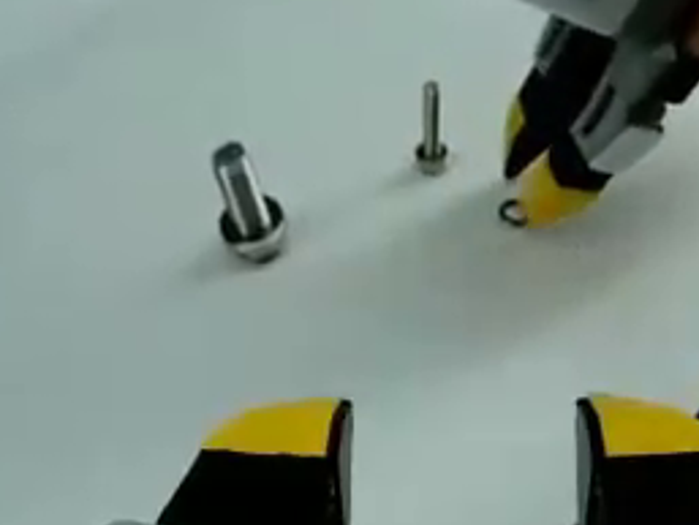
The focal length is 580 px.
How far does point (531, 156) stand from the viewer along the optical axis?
0.284 meters

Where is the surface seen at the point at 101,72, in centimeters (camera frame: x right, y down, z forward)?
(-20.7, -14.2, 42.1)

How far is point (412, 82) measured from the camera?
14.87 inches

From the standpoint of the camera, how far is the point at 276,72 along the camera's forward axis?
39.7cm

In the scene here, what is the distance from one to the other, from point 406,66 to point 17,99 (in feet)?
1.068

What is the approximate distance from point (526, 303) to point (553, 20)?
0.470 feet

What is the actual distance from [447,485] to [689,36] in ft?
0.681

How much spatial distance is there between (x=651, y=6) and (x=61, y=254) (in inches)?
13.09

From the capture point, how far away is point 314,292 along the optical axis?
0.962 ft

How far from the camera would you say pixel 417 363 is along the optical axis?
0.266 metres

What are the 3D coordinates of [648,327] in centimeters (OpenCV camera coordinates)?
(14.5, 3.8, 25.8)

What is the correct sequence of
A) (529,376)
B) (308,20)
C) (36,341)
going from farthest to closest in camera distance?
(308,20) → (36,341) → (529,376)

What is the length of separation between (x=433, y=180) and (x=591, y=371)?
0.462ft

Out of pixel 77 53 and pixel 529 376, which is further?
pixel 77 53

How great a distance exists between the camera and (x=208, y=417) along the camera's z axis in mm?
260

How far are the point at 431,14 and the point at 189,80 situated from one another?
7.77 inches

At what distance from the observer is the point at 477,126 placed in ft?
1.141

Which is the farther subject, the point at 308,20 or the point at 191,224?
the point at 308,20

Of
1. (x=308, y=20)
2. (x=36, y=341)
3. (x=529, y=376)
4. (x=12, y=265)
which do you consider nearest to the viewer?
(x=529, y=376)

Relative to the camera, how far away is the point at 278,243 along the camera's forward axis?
1.007ft

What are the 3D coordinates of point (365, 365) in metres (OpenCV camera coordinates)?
(0.007, 0.049, 0.268)

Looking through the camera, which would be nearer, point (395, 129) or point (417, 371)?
point (417, 371)

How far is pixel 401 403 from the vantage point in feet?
0.839
